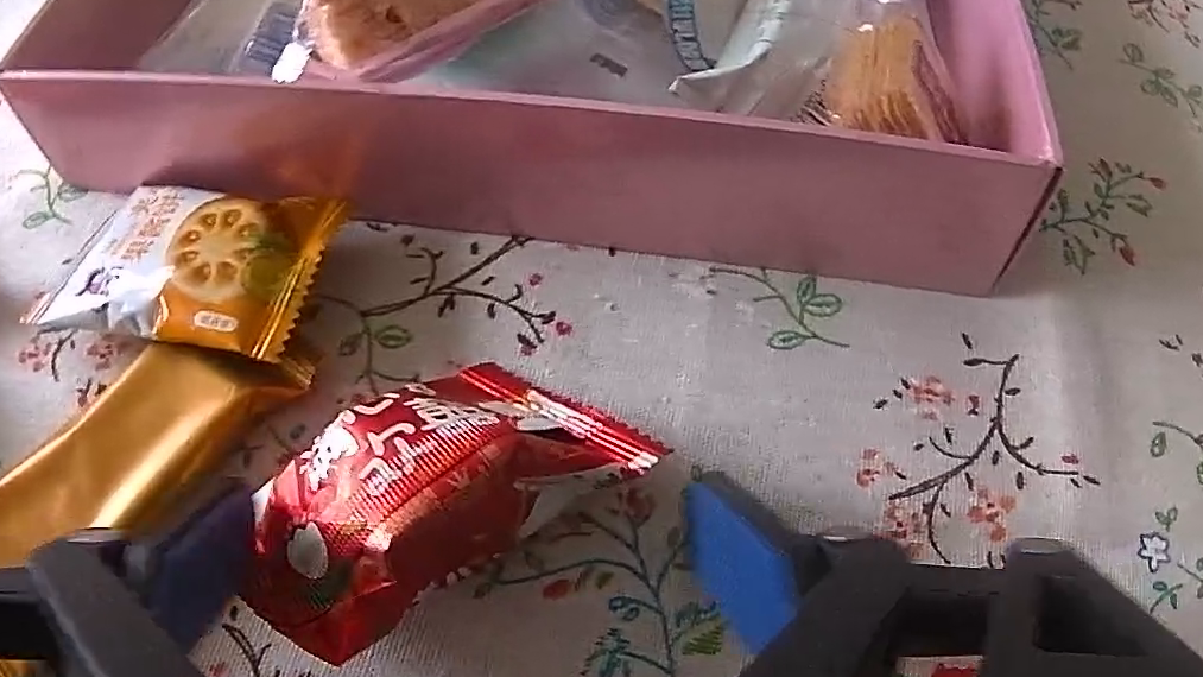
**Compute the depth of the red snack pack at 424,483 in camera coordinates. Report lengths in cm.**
Approximately 12.5 centimetres

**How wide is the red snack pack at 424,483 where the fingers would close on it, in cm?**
Approximately 3.0 centimetres

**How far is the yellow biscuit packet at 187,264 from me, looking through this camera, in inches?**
Approximately 7.5 inches

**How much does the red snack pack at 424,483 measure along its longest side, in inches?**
Approximately 2.3 inches

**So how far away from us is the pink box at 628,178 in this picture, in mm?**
Approximately 184 millimetres

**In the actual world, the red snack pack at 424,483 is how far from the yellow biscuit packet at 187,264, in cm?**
Approximately 9.2 centimetres

